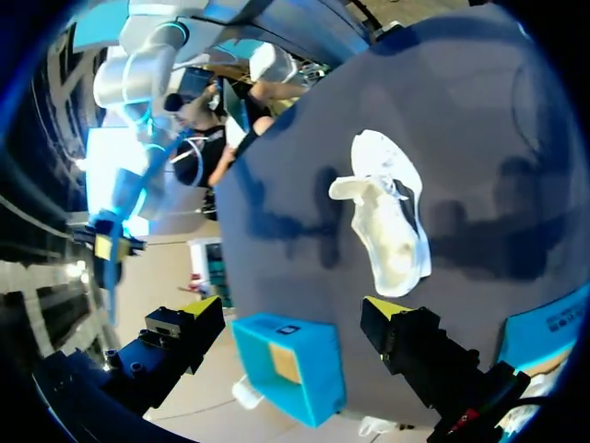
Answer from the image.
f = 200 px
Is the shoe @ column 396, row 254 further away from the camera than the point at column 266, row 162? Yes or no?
no

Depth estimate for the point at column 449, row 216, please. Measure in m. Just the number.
0.249

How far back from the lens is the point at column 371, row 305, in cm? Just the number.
9.2

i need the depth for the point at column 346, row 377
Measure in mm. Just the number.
410

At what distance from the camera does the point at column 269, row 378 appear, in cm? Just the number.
61.4

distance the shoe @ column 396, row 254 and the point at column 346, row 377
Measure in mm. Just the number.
408

